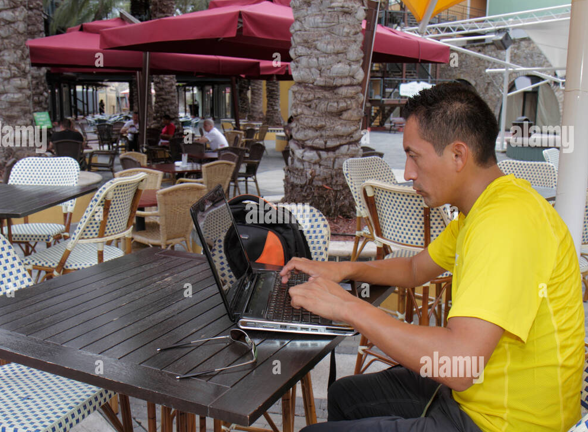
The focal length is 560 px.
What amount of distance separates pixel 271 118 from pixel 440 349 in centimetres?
2097

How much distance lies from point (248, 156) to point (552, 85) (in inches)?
557

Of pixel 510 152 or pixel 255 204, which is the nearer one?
pixel 255 204

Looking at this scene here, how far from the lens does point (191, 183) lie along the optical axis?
15.4 feet

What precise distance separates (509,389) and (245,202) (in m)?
1.48

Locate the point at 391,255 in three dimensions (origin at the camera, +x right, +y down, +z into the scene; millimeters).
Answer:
(676, 277, 3947)

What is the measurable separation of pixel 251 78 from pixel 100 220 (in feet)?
45.1

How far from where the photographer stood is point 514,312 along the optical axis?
130 cm

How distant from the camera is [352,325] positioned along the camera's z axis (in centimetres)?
152

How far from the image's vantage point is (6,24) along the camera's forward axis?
7519 millimetres

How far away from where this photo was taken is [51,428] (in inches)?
70.3

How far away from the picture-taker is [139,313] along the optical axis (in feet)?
5.99

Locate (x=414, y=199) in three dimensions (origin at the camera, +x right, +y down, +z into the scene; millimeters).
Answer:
(749, -101, 3554)

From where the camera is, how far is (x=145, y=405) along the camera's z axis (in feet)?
9.92

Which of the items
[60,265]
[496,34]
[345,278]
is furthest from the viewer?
[496,34]

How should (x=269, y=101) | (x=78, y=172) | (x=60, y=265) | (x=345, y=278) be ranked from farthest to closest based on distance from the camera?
(x=269, y=101), (x=78, y=172), (x=60, y=265), (x=345, y=278)

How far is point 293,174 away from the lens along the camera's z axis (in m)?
5.57

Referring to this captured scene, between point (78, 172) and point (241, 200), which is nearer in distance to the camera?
point (241, 200)

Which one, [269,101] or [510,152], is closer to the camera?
[510,152]

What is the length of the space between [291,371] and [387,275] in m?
0.79

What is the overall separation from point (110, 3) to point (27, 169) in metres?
28.8

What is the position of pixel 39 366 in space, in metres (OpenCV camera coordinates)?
(-0.67, 0.40, 1.46)

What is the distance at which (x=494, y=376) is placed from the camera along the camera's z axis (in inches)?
56.5
